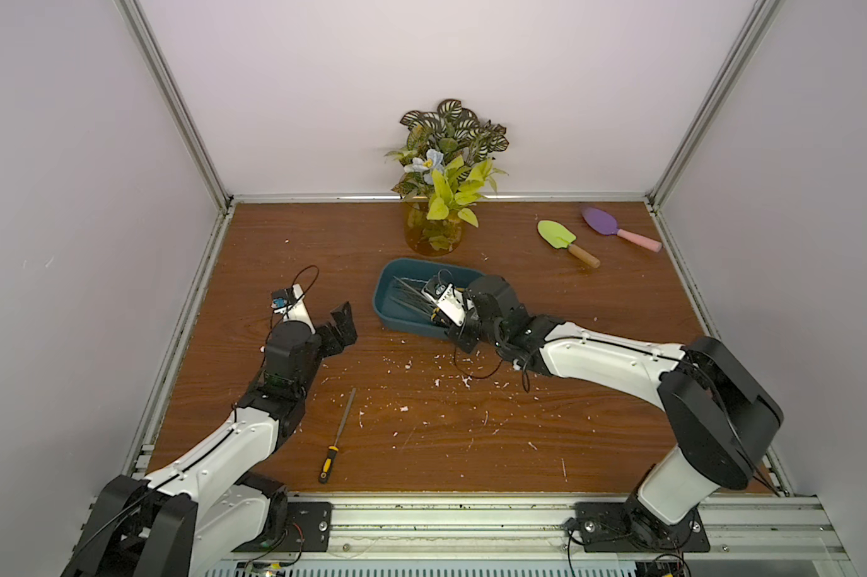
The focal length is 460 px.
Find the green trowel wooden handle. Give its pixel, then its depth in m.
(557, 234), 1.161 m
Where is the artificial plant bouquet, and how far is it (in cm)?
(448, 162), 98.7 cm
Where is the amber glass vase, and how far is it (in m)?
(432, 239), 1.122 m
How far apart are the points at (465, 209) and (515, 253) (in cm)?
27.3
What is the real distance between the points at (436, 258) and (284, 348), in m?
0.54
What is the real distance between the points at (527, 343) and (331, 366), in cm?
45.2
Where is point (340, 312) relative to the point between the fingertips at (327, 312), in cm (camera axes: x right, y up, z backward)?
4.0, 1.4, 8.8
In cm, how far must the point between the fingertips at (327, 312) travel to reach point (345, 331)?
10.1
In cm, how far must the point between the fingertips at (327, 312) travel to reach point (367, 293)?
11.7
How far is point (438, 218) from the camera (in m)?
0.90
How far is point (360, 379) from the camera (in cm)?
91.8
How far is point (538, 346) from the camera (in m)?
0.63
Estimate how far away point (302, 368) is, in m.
0.68
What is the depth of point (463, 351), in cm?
81.4
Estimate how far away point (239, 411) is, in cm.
61.5
